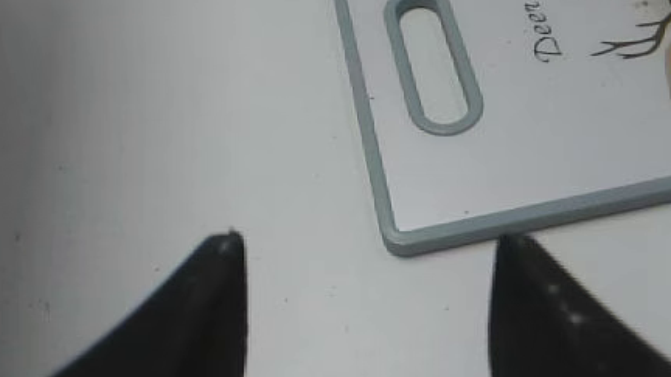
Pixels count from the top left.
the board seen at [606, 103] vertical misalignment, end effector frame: Down 7cm
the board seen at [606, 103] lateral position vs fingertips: Right 13cm
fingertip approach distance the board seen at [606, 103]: 27cm
